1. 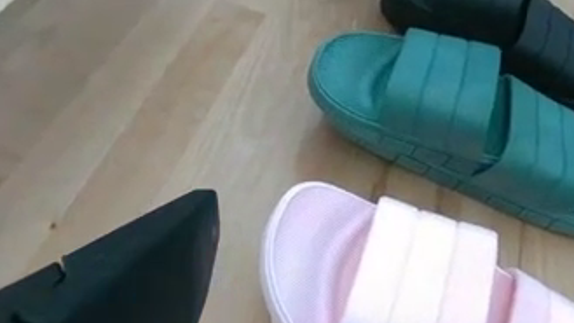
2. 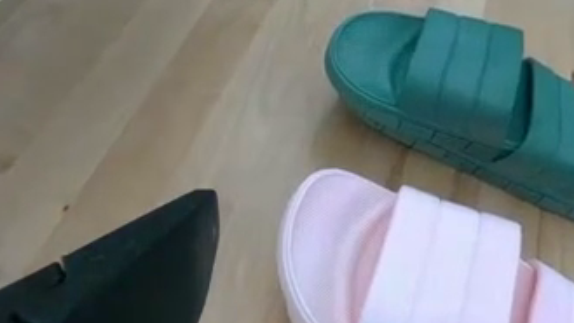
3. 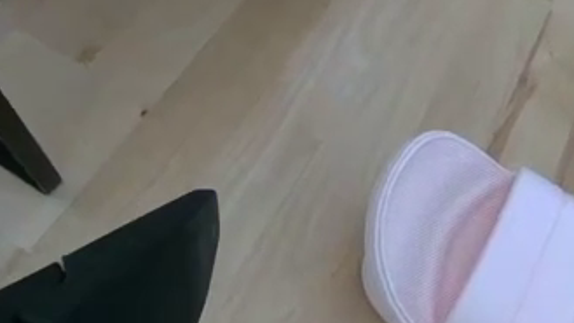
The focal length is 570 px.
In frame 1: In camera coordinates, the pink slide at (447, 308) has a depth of 0.282 metres.
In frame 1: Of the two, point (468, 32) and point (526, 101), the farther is point (468, 32).
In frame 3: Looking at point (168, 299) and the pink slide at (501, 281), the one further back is the pink slide at (501, 281).
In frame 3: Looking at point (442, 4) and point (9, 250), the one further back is point (442, 4).
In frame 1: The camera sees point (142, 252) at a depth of 0.082 metres.
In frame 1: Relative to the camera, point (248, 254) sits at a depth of 0.385 metres.
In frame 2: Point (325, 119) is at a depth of 0.436 metres.
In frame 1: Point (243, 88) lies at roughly 0.469 metres from the camera.
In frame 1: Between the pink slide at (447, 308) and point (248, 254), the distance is 0.148 metres.
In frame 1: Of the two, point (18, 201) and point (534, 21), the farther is point (534, 21).
